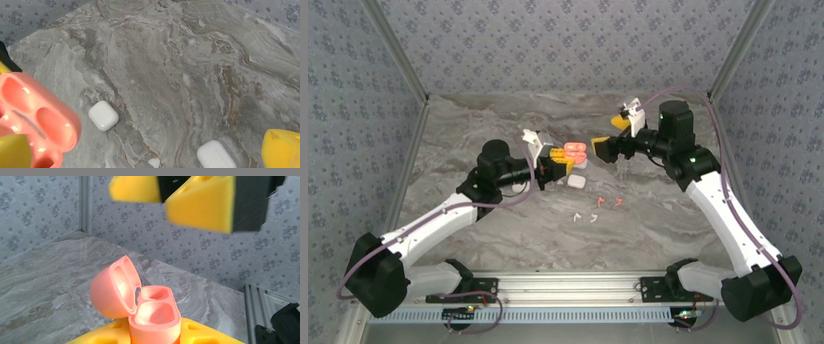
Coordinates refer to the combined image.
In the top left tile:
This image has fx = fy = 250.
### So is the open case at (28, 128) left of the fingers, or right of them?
left

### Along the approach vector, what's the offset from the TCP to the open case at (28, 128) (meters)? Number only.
0.039

